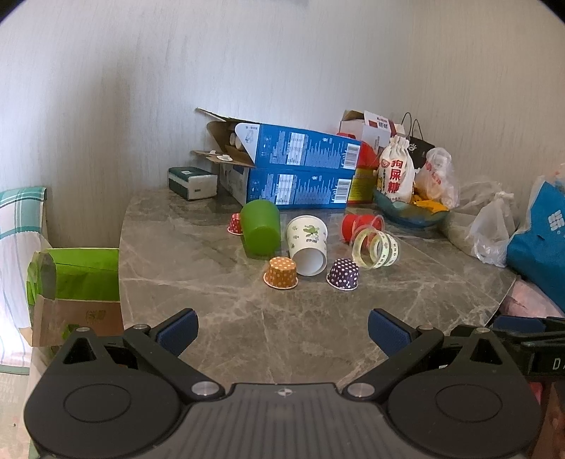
<question>The small red dotted cup at (x=235, y=223) — depth? In inches, please. Tell me briefly.</question>
<answer>Looks like 19.1 inches.</answer>
<question>Of the marble table at (x=282, y=328) and the green-topped carton at (x=77, y=282), which has the smaller depth? Tell me briefly.</question>
<answer>The marble table is nearer.</answer>
<question>am i right that the spot at pixel (x=404, y=240) is further from camera than the green cup at (x=260, y=230)</question>
<answer>Yes.</answer>
<question>Estimate the real-world distance between the marble table at (x=282, y=328) and the green cup at (x=260, y=230). In inches, please. Tell me briefly.</question>
<answer>Around 6.8 inches, point to point.</answer>
<question>I want to know how far the purple dotted cup at (x=343, y=274) is from the camera. In inches, please. Tell me briefly.</question>
<answer>Somewhere near 14.7 inches.</answer>
<question>Let me know the depth of the orange dotted cup at (x=281, y=273). In inches, please. Tell me briefly.</question>
<answer>Looks like 13.7 inches.</answer>
<question>Judge whether the spot at pixel (x=190, y=129) lies more than 11 inches away from the camera.</question>
<answer>Yes.</answer>
